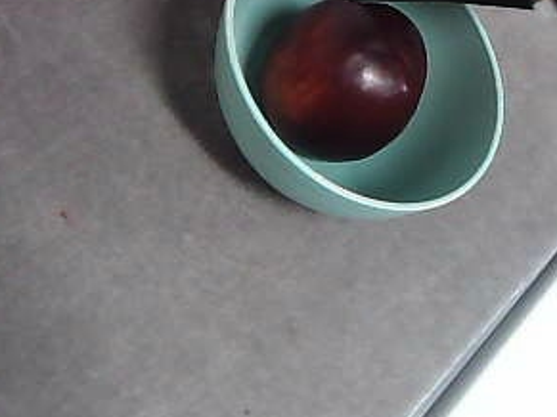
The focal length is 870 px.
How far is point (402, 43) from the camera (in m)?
0.32
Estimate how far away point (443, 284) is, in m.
0.39
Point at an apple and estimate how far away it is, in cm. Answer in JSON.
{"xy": [345, 75], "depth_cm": 31.7}
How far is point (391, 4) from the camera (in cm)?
36.6
